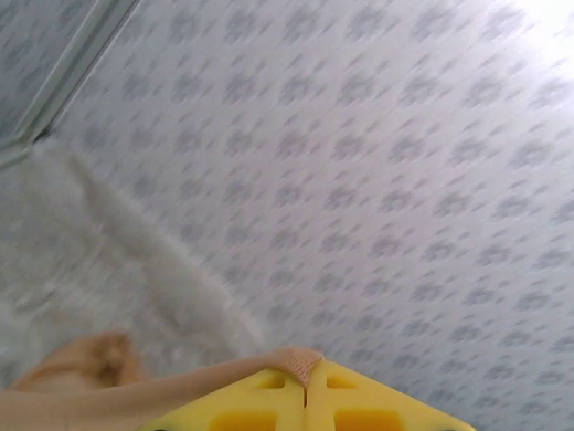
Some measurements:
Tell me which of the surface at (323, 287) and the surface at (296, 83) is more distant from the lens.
surface at (323, 287)

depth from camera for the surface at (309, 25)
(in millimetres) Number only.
592

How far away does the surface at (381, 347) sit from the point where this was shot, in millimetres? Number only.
829

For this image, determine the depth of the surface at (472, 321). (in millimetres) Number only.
756

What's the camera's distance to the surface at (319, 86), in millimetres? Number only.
628

